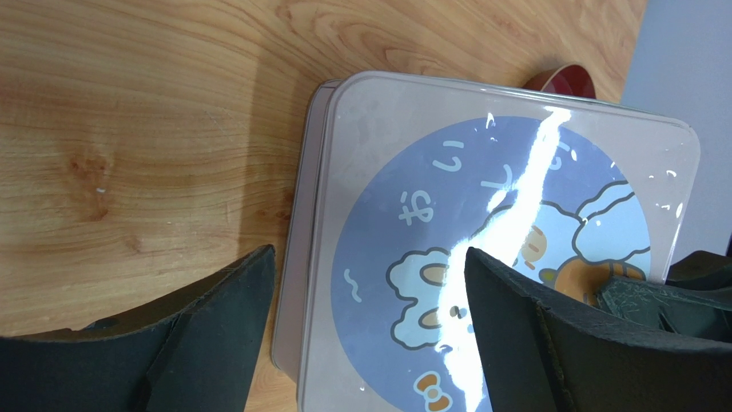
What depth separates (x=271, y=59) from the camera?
0.589ft

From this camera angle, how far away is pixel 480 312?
12.6cm

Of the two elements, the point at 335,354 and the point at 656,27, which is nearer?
the point at 335,354

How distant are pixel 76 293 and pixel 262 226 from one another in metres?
0.08

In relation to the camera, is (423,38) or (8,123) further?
(423,38)

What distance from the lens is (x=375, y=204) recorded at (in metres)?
0.15

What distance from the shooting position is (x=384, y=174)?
15.3 centimetres

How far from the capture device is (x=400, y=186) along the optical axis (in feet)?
0.51

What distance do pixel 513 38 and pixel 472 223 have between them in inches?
9.91

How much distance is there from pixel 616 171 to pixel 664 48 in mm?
701

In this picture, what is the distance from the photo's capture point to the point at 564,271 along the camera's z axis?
188 millimetres

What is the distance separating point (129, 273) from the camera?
157mm

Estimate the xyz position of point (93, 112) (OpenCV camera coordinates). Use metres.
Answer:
(-0.102, -0.036, 0.135)

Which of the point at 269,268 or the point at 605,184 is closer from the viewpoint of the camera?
the point at 269,268

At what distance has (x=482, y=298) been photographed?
123 millimetres

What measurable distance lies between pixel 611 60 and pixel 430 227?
59.4 centimetres

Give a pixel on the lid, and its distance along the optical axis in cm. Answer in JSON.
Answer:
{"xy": [516, 223], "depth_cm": 18.0}

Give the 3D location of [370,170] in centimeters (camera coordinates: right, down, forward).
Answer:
(0.0, -1.6, 15.0)
